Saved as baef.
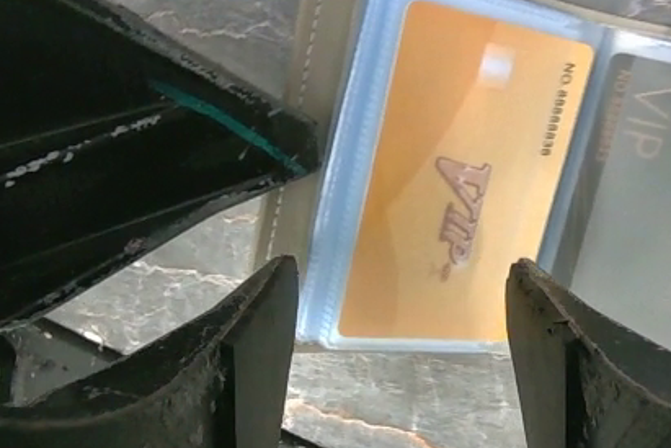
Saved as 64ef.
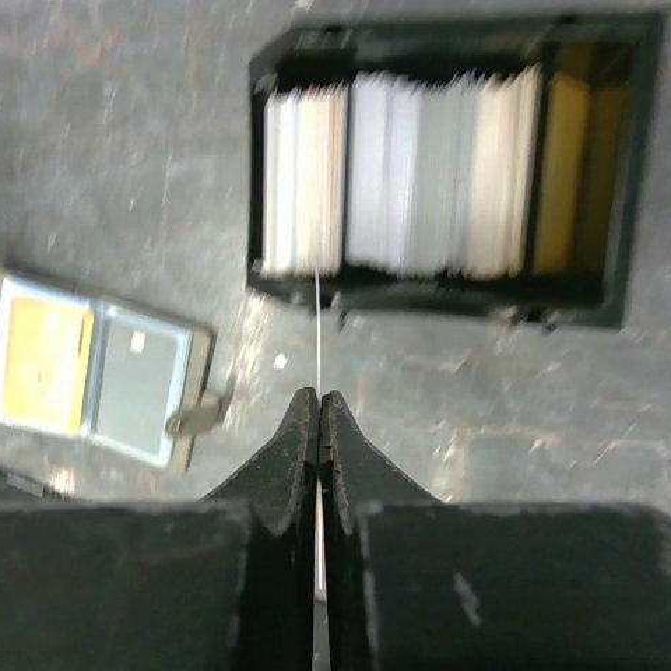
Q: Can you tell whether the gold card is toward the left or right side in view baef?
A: right
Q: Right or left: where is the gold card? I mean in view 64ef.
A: left
